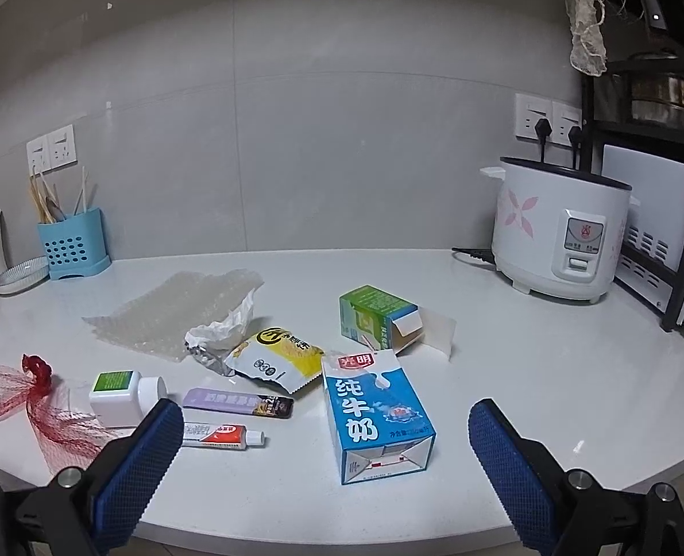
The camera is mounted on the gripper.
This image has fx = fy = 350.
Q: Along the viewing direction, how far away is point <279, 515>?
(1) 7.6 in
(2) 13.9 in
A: (1)
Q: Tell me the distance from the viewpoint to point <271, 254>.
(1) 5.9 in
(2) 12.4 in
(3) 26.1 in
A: (3)
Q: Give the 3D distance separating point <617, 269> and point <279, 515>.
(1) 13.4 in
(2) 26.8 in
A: (2)
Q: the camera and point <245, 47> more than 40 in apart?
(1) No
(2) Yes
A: (1)
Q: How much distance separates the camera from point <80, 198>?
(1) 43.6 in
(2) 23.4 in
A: (2)
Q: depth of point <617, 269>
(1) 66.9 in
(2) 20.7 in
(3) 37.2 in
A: (2)
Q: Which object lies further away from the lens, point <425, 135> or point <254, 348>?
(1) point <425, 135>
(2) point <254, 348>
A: (1)
